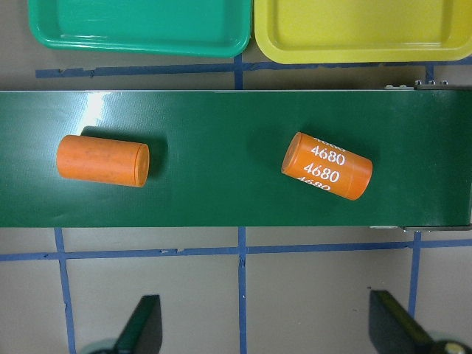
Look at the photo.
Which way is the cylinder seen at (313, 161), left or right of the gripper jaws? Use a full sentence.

From the hand's current position, the cylinder seen at (313, 161) is to the right.

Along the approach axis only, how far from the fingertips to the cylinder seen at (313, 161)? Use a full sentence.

The cylinder seen at (313, 161) lies ahead of the gripper tips, along the gripper axis, by 18.5 cm.

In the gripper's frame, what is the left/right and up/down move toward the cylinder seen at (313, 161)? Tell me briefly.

It's 6.3 cm to the right and 5.3 cm up.

